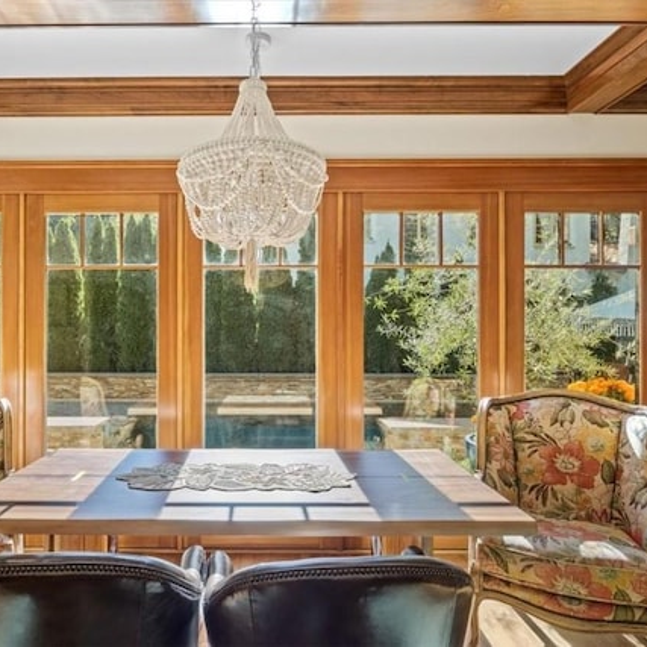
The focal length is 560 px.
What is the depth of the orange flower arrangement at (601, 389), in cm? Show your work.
Opposite edges: (567, 385), (636, 398)
Actual span ≈ 40.3 cm
Apparent span = sqrt((636 - 567)^2 + (398 - 385)^2) = 70 px
Depth = focal length * actual span / apparent span = 560 * 40.3 / 70 = 322.4 cm
